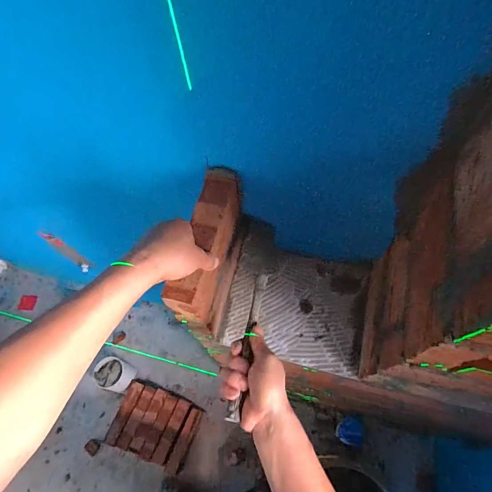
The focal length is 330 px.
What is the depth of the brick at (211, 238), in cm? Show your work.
Opposite edges: (228, 168), (184, 317)
Physical span ≈ 24.4 cm
Apparent span = √((228 − 184)² + (317 − 168)²) = 155 px
Distance from the camera = focal length × physical span ÷ apparent span = 330 × 24.4 ÷ 155 = 51.9 cm
